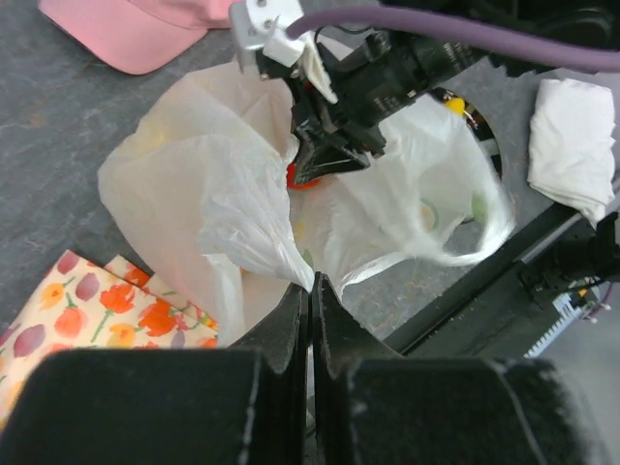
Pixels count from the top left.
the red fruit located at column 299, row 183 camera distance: 36.3 cm
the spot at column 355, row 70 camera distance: 27.3 cm
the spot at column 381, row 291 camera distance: 51.4 cm
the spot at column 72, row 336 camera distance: 36.5 cm
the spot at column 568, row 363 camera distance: 58.9 cm
